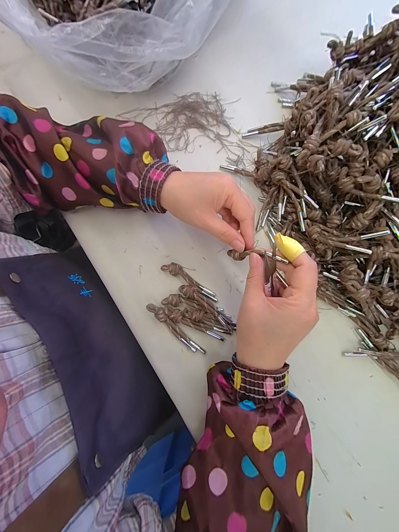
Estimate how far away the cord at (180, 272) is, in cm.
28.0
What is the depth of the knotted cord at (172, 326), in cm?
26.4
